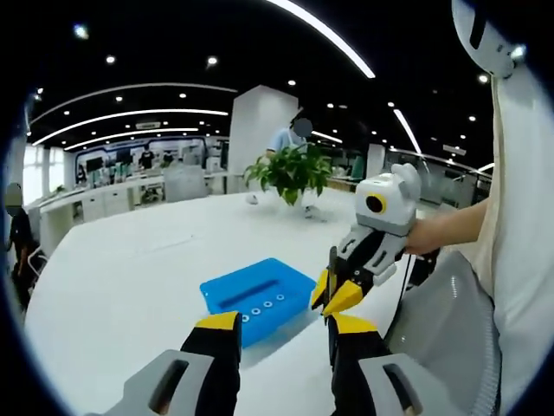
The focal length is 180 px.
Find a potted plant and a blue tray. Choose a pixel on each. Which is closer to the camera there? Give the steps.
Potted plant: pixel (295, 171), depth ~ 69.8 cm
Blue tray: pixel (270, 292), depth ~ 34.2 cm
Comparison: 34.2 < 69.8
Answer: blue tray
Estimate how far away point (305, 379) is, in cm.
17.6
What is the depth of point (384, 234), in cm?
21.1
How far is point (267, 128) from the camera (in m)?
2.97
